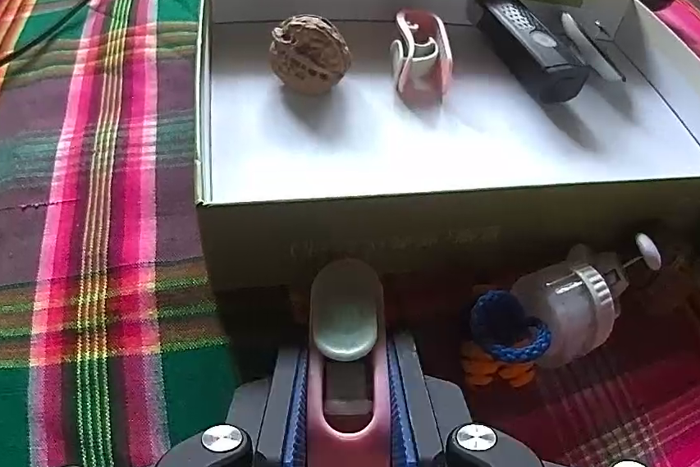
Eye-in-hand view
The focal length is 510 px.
Query: Hey, quick question: would the walnut near (306, 55) be too wide for the gripper if the fingers open to 2.5 inches? Return JSON.
Result: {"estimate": false}
Query: Pretend the robot grabs the walnut near (306, 55) and brings it to the pink clip near (420, 55). Does the gripper carry it left or right in the frame? Return JSON.
Result: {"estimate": "right"}
